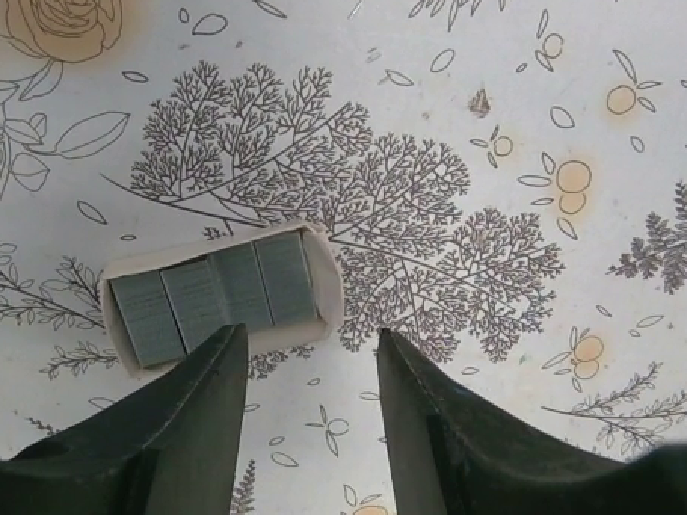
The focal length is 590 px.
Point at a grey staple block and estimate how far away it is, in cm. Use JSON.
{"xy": [139, 293], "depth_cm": 15.7}
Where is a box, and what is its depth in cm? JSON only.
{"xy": [323, 268], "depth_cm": 16.9}
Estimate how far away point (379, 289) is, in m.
0.175
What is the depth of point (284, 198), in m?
0.161
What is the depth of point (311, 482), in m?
0.198
